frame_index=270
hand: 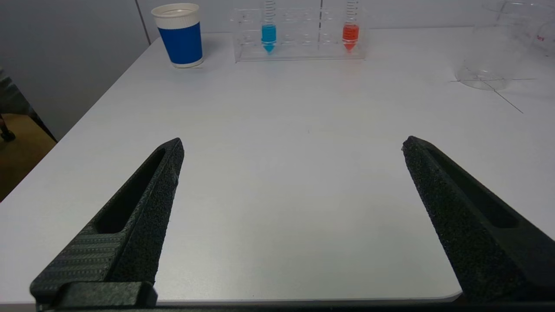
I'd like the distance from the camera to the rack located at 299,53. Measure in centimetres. 53 cm
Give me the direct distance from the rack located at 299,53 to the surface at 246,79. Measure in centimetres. 13 cm
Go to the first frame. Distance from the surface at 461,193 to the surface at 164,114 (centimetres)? 38 cm
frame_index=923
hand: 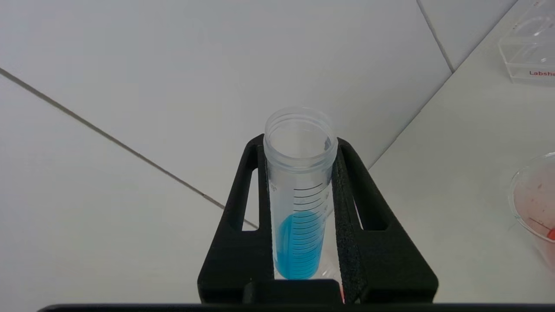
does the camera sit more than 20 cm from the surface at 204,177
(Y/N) Y
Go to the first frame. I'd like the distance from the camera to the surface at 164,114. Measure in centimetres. 40 cm
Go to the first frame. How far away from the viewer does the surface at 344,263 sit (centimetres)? 23 cm
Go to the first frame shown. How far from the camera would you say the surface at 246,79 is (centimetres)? 46 cm
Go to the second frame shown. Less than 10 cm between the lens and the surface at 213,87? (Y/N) N
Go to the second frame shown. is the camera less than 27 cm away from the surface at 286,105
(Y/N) N
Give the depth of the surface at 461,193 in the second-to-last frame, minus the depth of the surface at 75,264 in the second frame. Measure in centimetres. -26 cm
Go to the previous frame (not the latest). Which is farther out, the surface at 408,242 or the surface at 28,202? the surface at 28,202
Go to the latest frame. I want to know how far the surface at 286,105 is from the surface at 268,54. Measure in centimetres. 7 cm
